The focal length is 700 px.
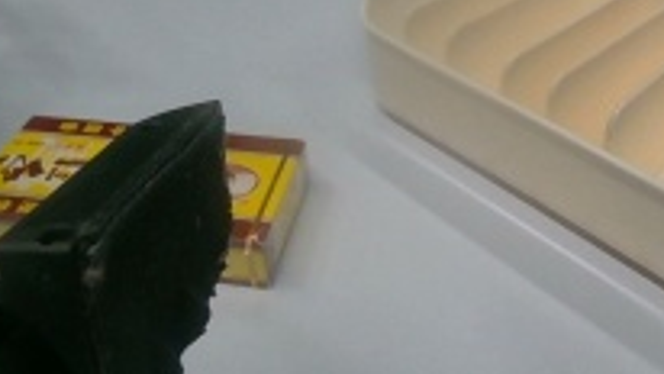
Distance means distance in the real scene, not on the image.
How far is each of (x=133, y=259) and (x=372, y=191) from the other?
0.23m

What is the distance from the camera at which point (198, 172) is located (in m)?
0.09

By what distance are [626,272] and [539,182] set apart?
0.05m

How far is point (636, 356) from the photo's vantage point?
23.2cm

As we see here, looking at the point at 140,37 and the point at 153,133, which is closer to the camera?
the point at 153,133

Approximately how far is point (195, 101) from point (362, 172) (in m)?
0.10

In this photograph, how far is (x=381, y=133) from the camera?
0.33 m

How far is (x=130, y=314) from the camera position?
0.242 feet

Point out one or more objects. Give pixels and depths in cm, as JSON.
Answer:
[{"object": "tray", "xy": [520, 127], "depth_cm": 25.7}, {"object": "box", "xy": [43, 166], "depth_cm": 28.9}]

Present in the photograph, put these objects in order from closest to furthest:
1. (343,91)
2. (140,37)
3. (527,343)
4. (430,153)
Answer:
(527,343) < (430,153) < (343,91) < (140,37)

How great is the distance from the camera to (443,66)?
10.85 inches

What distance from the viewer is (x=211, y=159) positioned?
0.292ft

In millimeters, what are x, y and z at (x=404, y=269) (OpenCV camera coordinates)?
(28, 30, 267)

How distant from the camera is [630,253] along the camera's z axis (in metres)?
0.25

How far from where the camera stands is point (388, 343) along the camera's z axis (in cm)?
24.4

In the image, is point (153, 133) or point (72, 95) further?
point (72, 95)

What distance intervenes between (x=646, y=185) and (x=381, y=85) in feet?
0.45

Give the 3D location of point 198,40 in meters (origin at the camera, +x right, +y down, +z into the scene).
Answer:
(-0.074, -0.083, 0.403)
